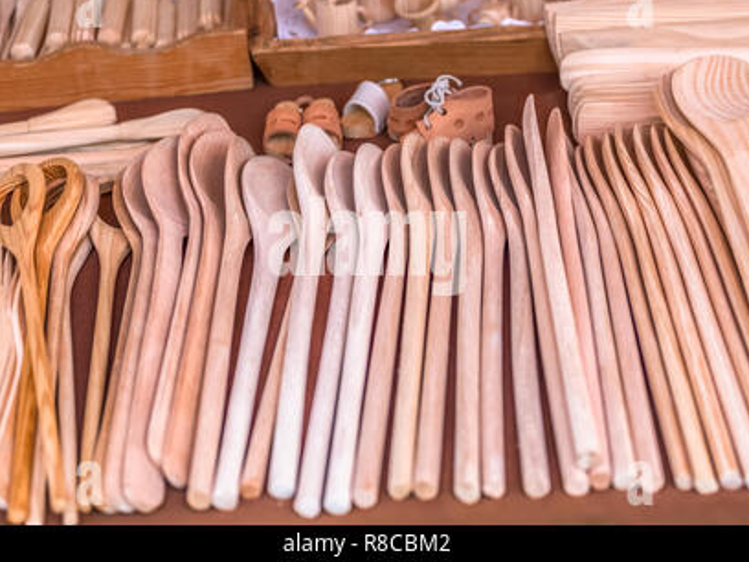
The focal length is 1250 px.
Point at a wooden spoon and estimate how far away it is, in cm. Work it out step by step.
Position in the image: (301, 309)
Edge pixels: (283, 496), (316, 129)
Apparent size = √((316 − 283)² + (496 − 129)²) = 368 px
Real size ≈ 29.0 cm
Depth = focal length × real size / apparent size = 1250 × 29.0 / 368 = 98.5 cm
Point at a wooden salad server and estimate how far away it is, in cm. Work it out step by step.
Position in the image: (560, 305)
Edge pixels: (527, 100), (590, 467)
Apparent size = √((590 − 527)² + (467 − 100)²) = 372 px
Real size ≈ 26.7 cm
Depth = focal length × real size / apparent size = 1250 × 26.7 / 372 = 89.7 cm
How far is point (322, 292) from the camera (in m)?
1.007
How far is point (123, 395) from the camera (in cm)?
91.4
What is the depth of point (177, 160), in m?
1.069
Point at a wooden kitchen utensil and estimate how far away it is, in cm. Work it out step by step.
Position in the image: (413, 316)
Edge pixels: (402, 496), (421, 136)
Apparent size = √((421 − 402)² + (496 − 136)²) = 361 px
Real size ≈ 27.4 cm
Depth = focal length × real size / apparent size = 1250 × 27.4 / 361 = 94.9 cm
